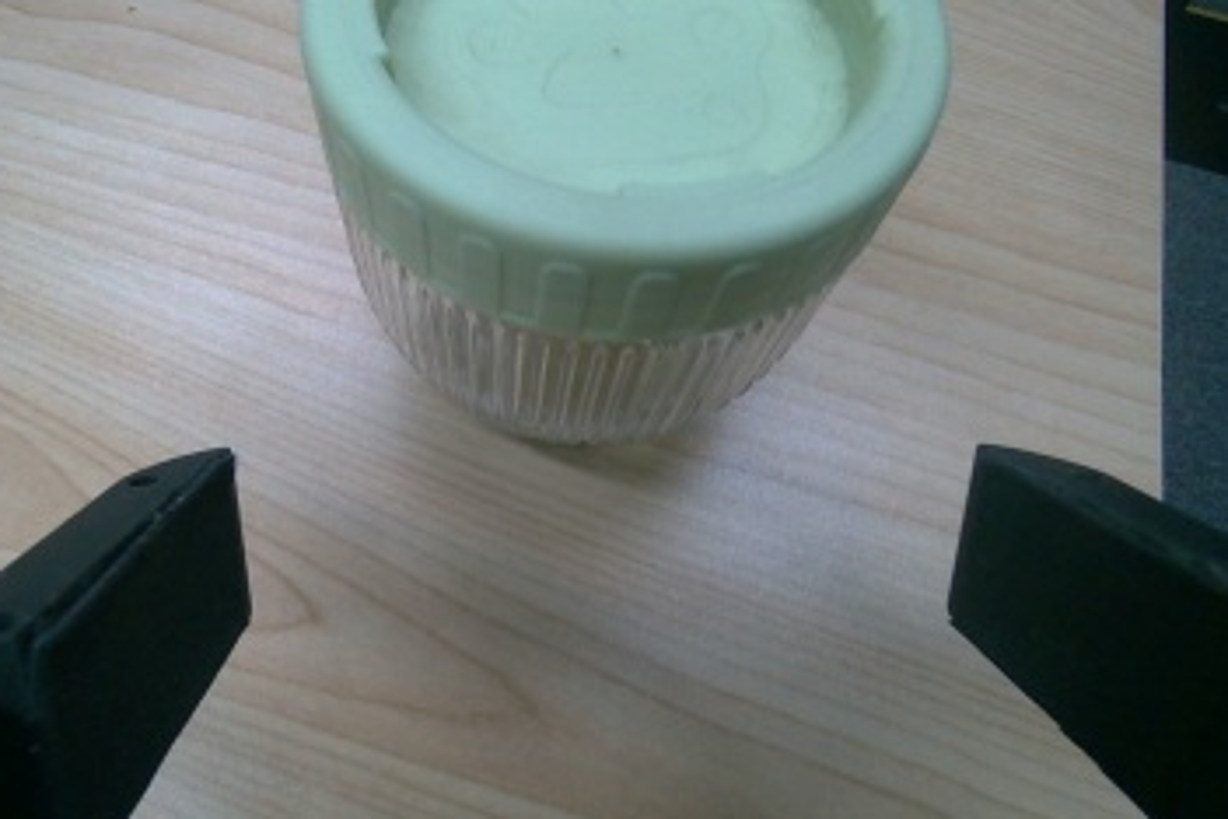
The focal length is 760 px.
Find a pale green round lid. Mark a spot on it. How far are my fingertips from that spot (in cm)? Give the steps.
Where the fingertips would meet: pixel (583, 478), depth ~ 11.2 cm
Pale green round lid: pixel (620, 236), depth ~ 7.6 cm
Ahead = object depth - fingertip depth = 7.6 - 11.2 = -3.6 cm
Right of the fingertips ~ 0.1 cm
Down from the fingertips ~ -2.7 cm
Total distance = sqrt(ahead**2 + right**2 + down**2) = sqrt((-3.6)**2 + 0.1**2 + (-2.7)**2) = 4.5 cm
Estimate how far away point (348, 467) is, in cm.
14.3
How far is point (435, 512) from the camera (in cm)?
14.0
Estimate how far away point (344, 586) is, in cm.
13.4
